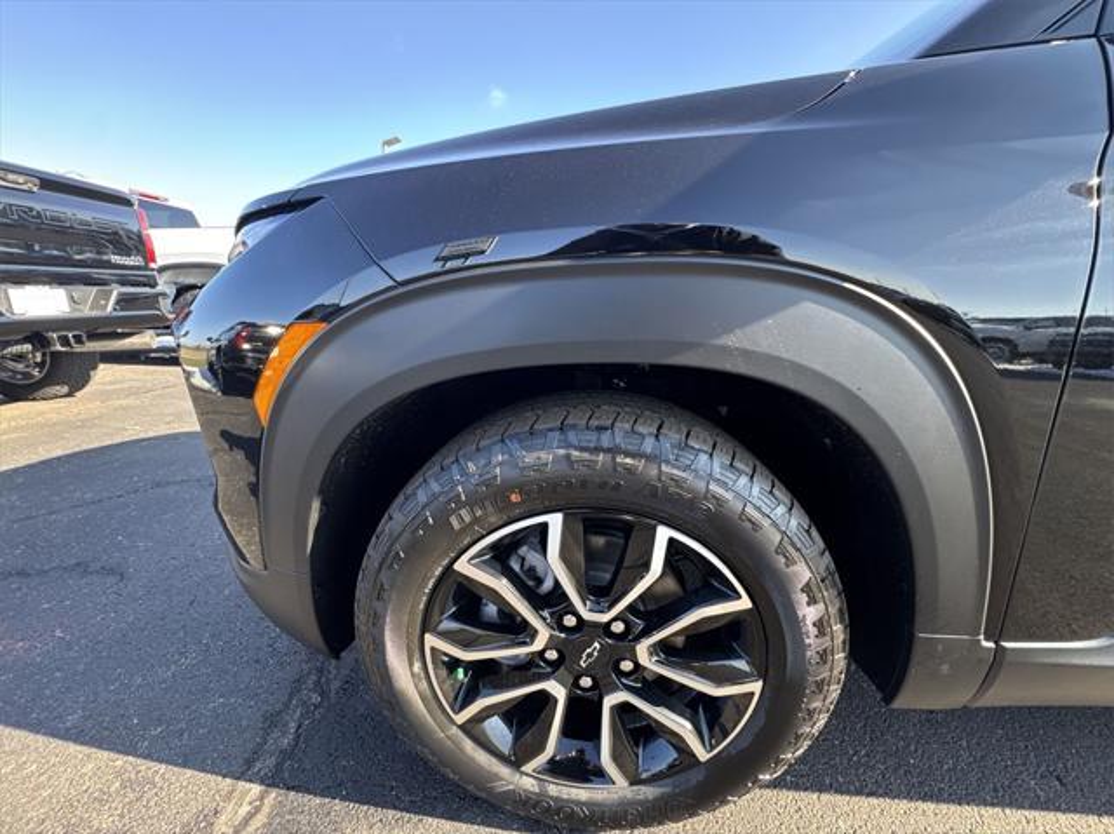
(1) How far back from the lens is the black fender flare?
a) 410mm
b) 856mm
c) 3739mm
d) 1789mm
Solution: b)
(2) What distance separates the alloy wheel at column 594, row 650 from the camera?
a) 975mm
b) 3993mm
c) 1973mm
d) 8079mm
Solution: a)
(3) Tell me the distance from the viewpoint to the machined wheel spoke at column 709, row 672.
a) 603mm
b) 957mm
Solution: b)
(4) Camera-to-spot at pixel column 530, row 585 range?
a) 984mm
b) 2121mm
c) 457mm
Solution: a)
(5) Would the spot at pixel column 270, row 269 be more than 1300mm from the camera in this shot?
a) Yes
b) No
Solution: b)
(6) Estimate depth: the spot at pixel column 966, row 566.
a) 1712mm
b) 451mm
c) 3335mm
d) 879mm
Solution: d)
